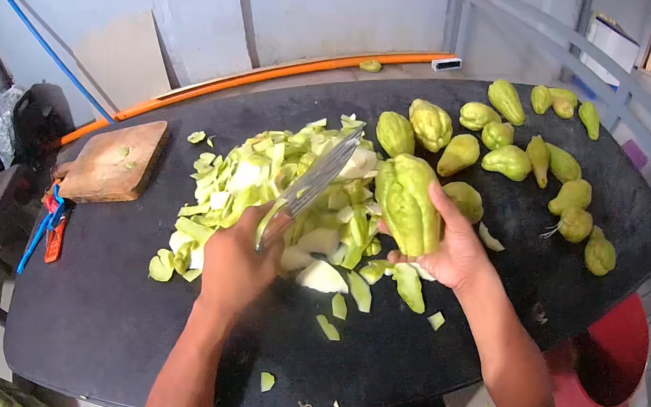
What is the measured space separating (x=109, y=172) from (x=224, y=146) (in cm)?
29.1

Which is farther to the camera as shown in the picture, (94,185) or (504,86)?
(504,86)

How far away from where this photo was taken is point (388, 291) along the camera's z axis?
1.291 ft

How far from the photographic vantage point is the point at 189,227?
1.451ft

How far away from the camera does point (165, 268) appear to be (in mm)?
421

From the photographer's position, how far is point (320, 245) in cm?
44.0

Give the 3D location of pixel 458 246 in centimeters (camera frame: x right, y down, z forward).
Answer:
(14.9, 4.8, 30.5)

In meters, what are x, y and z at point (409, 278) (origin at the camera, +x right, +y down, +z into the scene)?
(0.119, 0.105, 0.394)

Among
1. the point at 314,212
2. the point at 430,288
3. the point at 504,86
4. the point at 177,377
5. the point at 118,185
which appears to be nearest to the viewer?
the point at 177,377

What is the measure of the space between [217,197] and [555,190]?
26.86 inches

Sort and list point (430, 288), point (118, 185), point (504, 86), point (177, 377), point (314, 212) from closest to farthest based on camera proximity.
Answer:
1. point (177, 377)
2. point (430, 288)
3. point (314, 212)
4. point (118, 185)
5. point (504, 86)

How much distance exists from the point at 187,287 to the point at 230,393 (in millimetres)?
180

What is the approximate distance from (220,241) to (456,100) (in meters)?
0.692

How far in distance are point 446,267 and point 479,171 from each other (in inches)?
12.87

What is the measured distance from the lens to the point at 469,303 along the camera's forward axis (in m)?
0.313

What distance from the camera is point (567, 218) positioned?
40.1 centimetres

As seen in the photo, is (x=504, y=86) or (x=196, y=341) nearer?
(x=196, y=341)

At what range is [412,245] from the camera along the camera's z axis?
0.319m

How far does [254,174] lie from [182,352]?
28.6 cm

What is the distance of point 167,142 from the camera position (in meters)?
0.629

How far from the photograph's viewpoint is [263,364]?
1.092ft

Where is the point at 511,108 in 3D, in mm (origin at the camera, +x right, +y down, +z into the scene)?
(484, -247, 627)
